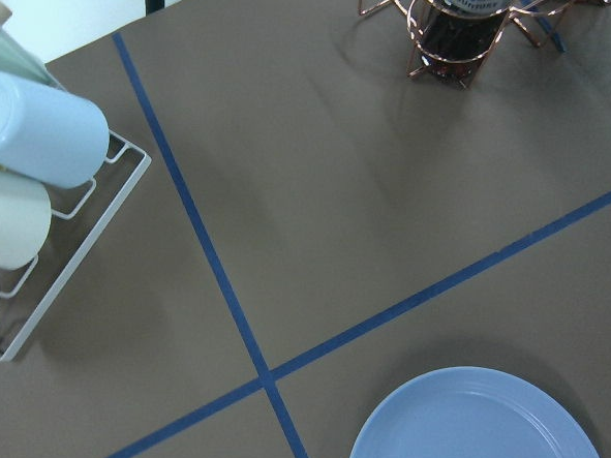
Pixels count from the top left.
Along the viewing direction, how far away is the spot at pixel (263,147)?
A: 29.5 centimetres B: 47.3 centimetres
B

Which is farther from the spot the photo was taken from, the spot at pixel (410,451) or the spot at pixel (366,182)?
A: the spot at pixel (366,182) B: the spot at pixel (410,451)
A

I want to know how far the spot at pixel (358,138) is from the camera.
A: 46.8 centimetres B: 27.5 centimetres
A

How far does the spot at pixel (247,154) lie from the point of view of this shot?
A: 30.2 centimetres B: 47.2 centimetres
B

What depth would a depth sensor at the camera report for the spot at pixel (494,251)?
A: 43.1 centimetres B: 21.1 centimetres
A

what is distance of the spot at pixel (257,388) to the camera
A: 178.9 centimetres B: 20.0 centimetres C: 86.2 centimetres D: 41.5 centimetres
D

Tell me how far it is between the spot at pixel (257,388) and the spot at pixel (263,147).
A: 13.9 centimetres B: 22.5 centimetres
B

